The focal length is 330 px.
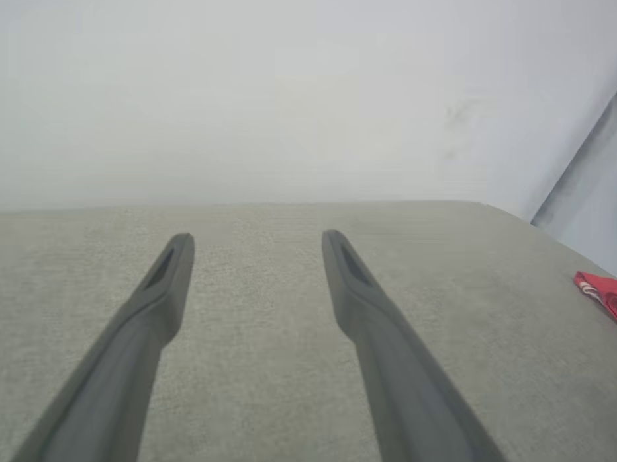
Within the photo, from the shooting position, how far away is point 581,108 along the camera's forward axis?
86.9 cm

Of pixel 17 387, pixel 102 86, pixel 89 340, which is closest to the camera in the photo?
pixel 17 387

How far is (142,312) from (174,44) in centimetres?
45.3

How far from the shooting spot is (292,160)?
1.934 feet

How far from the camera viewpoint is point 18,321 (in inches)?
7.52

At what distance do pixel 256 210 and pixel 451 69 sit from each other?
1.671 feet

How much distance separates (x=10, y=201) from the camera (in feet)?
1.347

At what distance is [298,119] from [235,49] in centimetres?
15.4

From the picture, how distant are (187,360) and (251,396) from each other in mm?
46

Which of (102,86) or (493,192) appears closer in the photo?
(102,86)

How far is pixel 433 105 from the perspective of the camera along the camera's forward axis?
670 millimetres

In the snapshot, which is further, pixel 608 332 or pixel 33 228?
pixel 608 332

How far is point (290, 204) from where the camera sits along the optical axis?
424 millimetres

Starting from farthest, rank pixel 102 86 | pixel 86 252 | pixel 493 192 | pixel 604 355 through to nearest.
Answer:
1. pixel 493 192
2. pixel 102 86
3. pixel 604 355
4. pixel 86 252

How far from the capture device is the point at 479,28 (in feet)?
2.025

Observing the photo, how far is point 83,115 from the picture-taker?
39.9 cm

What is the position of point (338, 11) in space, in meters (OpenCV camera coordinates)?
(0.046, -0.337, 0.486)

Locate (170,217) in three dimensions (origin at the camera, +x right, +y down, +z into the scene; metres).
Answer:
(-0.152, -0.015, 0.343)

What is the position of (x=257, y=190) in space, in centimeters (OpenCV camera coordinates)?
(-9.4, -7.5, 59.0)

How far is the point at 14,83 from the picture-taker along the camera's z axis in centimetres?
34.6

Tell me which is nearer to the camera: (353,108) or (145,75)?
(145,75)

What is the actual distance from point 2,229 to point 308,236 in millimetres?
300

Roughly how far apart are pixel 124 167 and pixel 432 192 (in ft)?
2.199
